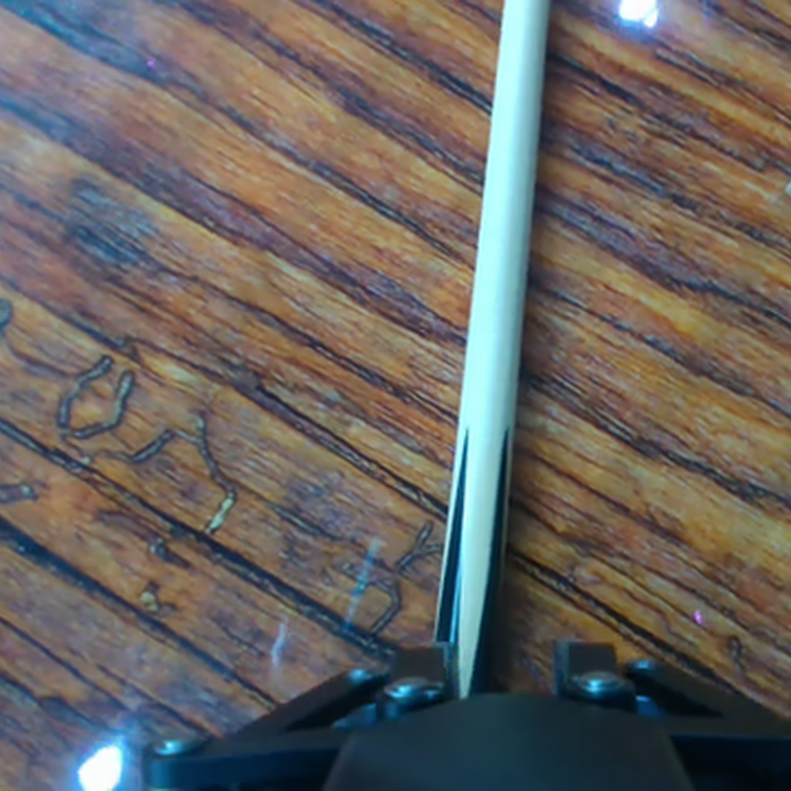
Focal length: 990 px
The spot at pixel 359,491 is 0.0 cm above the table.
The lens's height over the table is 28.8 cm.
